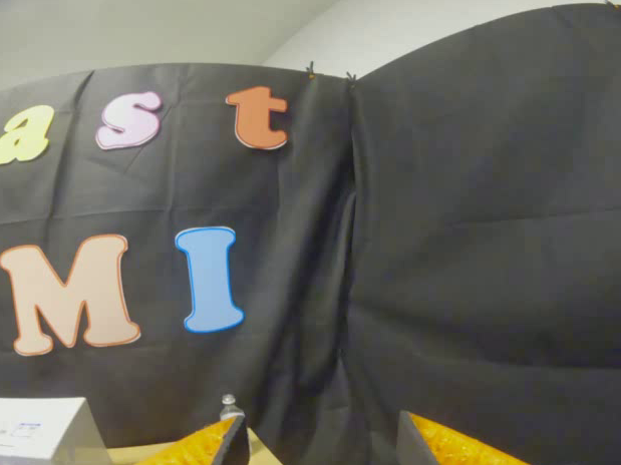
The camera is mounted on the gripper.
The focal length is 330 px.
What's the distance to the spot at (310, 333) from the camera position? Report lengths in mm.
The camera is 926 millimetres from the spot at (310, 333).
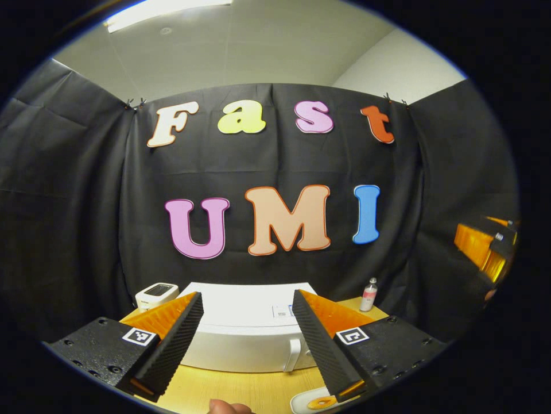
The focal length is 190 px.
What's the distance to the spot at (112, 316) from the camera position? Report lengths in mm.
The camera is 446 millimetres from the spot at (112, 316).
